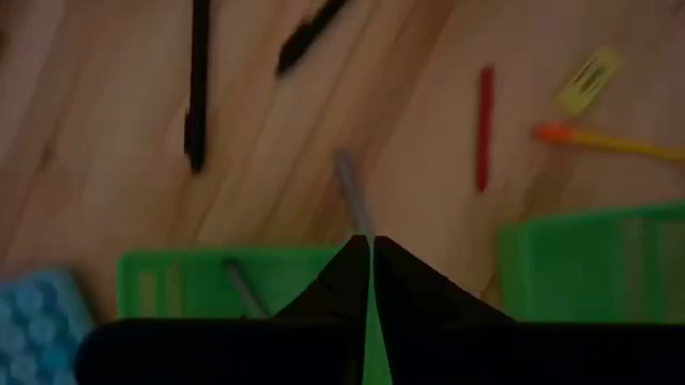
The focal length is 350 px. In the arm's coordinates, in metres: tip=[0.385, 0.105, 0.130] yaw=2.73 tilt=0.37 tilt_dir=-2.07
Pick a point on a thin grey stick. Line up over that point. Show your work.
Thin grey stick: pixel (351, 196)
Where the gripper would land: (353, 226)
Error right in the image ≈ -0.002 m
Error up in the image ≈ 0.021 m
Image right, in the arm's axes = (cos(yaw), sin(yaw)) = (cos(2.73), sin(2.73)) = (-0.916, 0.400)
Image up, in the arm's axes = (-sin(yaw), cos(yaw)) = (-0.400, -0.916)
Move = error right * image right + error up * image up = -0.002 * (-0.916, 0.400) + 0.021 * (-0.400, -0.916) = (-0.007, -0.020) m
New position = tip + move = (0.385, 0.105) + (-0.007, -0.020) = (0.378, 0.085) m
Distance to move = sqrt((-0.007)^2 + (-0.020)^2) = 0.021 m
Lined up before moving (within 0.02 m)? 0.021 >= 0.02, so no
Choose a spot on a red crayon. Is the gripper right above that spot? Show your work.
Red crayon: pixel (485, 126)
Where the gripper would land: (353, 226)
Error right in the image ≈ 0.093 m
Error up in the image ≈ 0.071 m
Image right, in the arm's axes = (cos(yaw), sin(yaw)) = (cos(2.73), sin(2.73)) = (-0.916, 0.400)
Image up, in the arm's axes = (-sin(yaw), cos(yaw)) = (-0.400, -0.916)
Move = error right * image right + error up * image up = 0.093 * (-0.916, 0.400) + 0.071 * (-0.400, -0.916) = (-0.114, -0.028) m
New position = tip + move = (0.385, 0.105) + (-0.114, -0.028) = (0.271, 0.077) m
Distance to move = sqrt((-0.114)^2 + (-0.028)^2) = 0.117 m
Lined up (within 0.02 m)? 0.117 >= 0.02, so no
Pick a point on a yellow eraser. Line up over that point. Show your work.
Yellow eraser: pixel (588, 79)
Where the gripper would land: (353, 226)
Error right in the image ≈ 0.168 m
Error up in the image ≈ 0.105 m
Image right, in the arm's axes = (cos(yaw), sin(yaw)) = (cos(2.73), sin(2.73)) = (-0.916, 0.400)
Image up, in the arm's axes = (-sin(yaw), cos(yaw)) = (-0.400, -0.916)
Move = error right * image right + error up * image up = 0.168 * (-0.916, 0.400) + 0.105 * (-0.400, -0.916) = (-0.196, -0.029) m
New position = tip + move = (0.385, 0.105) + (-0.196, -0.029) = (0.189, 0.076) m
Distance to move = sqrt((-0.196)^2 + (-0.029)^2) = 0.198 m
Lined up before moving (within 0.02 m)? 0.198 >= 0.02, so no
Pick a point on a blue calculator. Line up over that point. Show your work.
Blue calculator: pixel (37, 323)
Where the gripper would land: (353, 226)
Error right in the image ≈ -0.198 m
Error up in the image ≈ -0.059 m
Image right, in the arm's axes = (cos(yaw), sin(yaw)) = (cos(2.73), sin(2.73)) = (-0.916, 0.400)
Image up, in the arm's axes = (-sin(yaw), cos(yaw)) = (-0.400, -0.916)
Move = error right * image right + error up * image up = -0.198 * (-0.916, 0.400) + (-0.059) * (-0.400, -0.916) = (0.205, -0.025) m
New position = tip + move = (0.385, 0.105) + (0.205, -0.025) = (0.590, 0.080) m
Distance to move = sqrt(0.205^2 + (-0.025)^2) = 0.207 m
Lined up before moving (within 0.02 m)? 0.207 >= 0.02, so no
